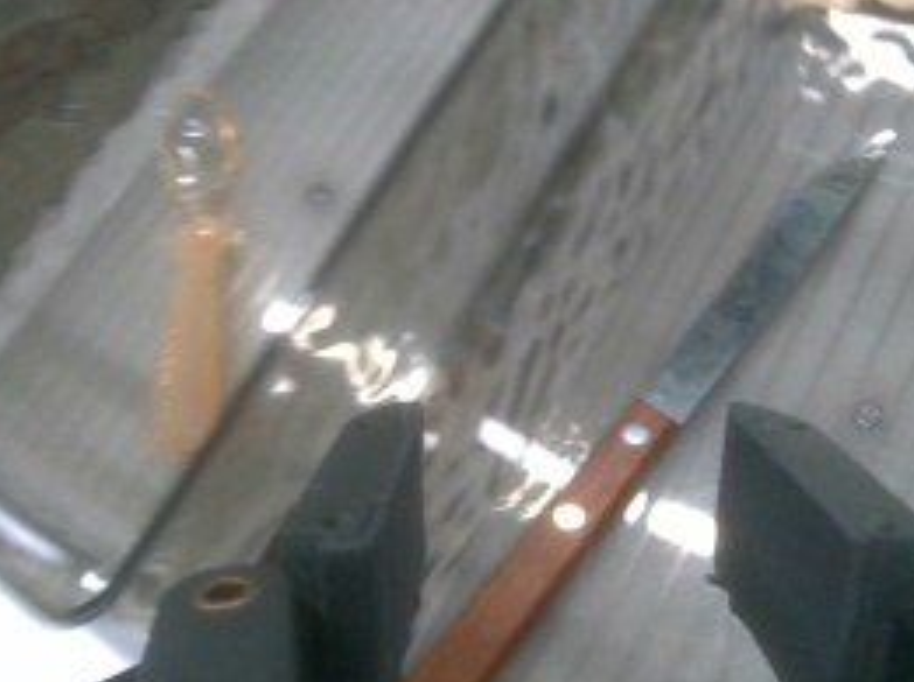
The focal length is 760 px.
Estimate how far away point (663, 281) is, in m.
0.219
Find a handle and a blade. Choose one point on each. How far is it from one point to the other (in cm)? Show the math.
Handle: at (190, 354), depth ≈ 23.1 cm
Blade: at (754, 295), depth ≈ 20.8 cm
Offset across the image ≈ 16.4 cm
Depth offset = 23.1 − 20.8 = 2.3 cm
Distance = √(offset across the image² + depth offset²) = √(16.4² + 2.3²) = 16.6 cm
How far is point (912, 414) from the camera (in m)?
0.193
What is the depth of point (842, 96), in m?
0.232
